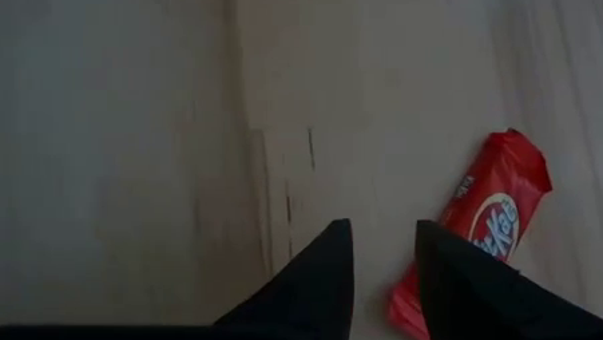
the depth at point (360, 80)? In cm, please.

I'd say 16.1 centimetres.

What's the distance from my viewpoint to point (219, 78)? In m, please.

Roughly 0.144 metres.

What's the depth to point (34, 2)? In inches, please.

It's about 5.2 inches away.

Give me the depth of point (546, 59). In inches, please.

7.7 inches, roughly.

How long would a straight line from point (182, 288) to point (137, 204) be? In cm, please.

They're about 2.7 centimetres apart.

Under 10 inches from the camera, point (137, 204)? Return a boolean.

true

